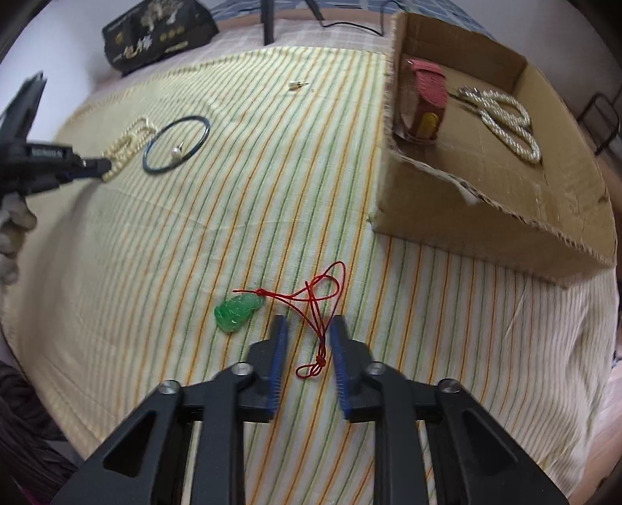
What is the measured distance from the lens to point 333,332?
4.15 inches

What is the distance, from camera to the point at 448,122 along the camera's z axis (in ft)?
0.515

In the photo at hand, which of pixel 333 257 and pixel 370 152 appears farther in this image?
pixel 370 152

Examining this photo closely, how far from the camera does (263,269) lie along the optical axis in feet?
0.438

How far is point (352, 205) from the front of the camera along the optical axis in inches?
5.58

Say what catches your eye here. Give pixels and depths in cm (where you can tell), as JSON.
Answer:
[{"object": "cardboard box", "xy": [472, 221], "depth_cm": 8.5}, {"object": "pearl strand", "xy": [508, 122]}, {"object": "red watch strap", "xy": [426, 99], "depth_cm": 10.1}, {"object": "green jade pendant", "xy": [235, 311], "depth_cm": 12.7}, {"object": "loose pearl stud", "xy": [294, 85], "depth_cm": 18.6}, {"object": "black printed box", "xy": [154, 31]}]

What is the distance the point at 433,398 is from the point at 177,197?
0.617ft

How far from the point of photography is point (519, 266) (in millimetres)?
105

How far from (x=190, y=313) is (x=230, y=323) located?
27mm

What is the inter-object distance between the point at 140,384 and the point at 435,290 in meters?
0.193

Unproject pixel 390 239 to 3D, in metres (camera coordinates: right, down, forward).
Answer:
(0.045, -0.008, 0.134)

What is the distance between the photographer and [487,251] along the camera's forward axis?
0.347 feet

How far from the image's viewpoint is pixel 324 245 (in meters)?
0.135

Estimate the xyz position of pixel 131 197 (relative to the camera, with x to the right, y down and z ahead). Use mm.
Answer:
(-152, -48, 163)

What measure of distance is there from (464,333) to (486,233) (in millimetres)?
59

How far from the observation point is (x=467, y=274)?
0.122 meters

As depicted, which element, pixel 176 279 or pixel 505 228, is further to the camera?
pixel 176 279
